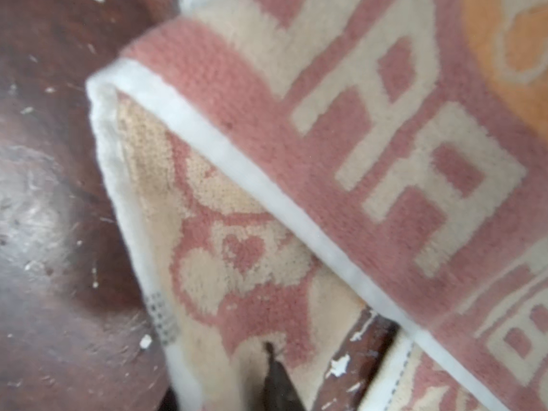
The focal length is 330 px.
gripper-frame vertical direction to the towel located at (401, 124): Up.
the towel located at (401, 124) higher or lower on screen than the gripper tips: Higher.
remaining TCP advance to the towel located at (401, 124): 3.1 centimetres.
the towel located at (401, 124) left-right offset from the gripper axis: Right 5.2 centimetres.
